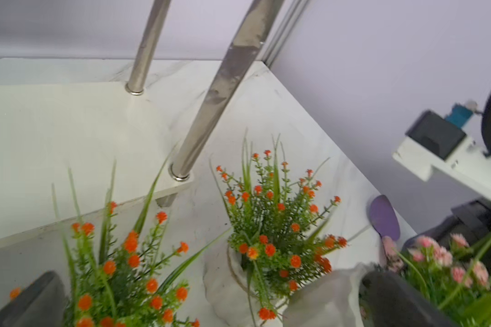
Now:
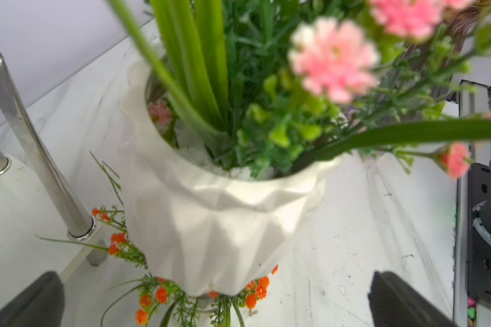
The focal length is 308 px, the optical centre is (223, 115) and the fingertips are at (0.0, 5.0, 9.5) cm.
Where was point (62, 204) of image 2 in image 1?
[186, 152]
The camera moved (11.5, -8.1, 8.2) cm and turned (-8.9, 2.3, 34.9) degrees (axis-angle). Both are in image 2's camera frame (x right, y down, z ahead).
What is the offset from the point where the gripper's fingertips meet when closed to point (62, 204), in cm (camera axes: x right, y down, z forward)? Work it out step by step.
Match in image 1: (186, 152)
Lens distortion: small
Corrected for the turn = (186, 152) rotated by (8.9, -2.3, -34.9) degrees = (188, 125)
Disparity in x = 188 − 62 = 126 px
Pixels from centre = 188 − 223 = -35 px
Depth = (focal length × move right − pixels from centre × move ahead) ÷ disparity = (308 × 11.5 − (-35) × 8.2) ÷ 126 = (3542 − (-287)) ÷ 126 = 3829 ÷ 126 = 30.4 cm
Right of the camera ≈ -15.9 cm
Down from the camera ≈ 8.2 cm
From the fingertips = (right, down, depth) − fingertips = (-15.9, 8.2, 30.4) − (0.0, 5.0, 9.5) = (-15.9, 3.2, 20.9) cm
Between the fingers? no
